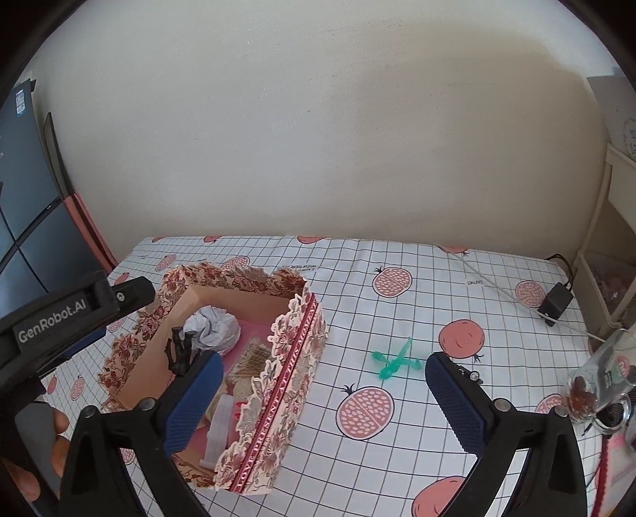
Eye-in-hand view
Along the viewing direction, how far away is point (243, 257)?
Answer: 51.3 cm.
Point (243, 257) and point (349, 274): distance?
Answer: 24.2 cm.
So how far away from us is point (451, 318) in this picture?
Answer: 31.5 cm.
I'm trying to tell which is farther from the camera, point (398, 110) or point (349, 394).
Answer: Point (398, 110).
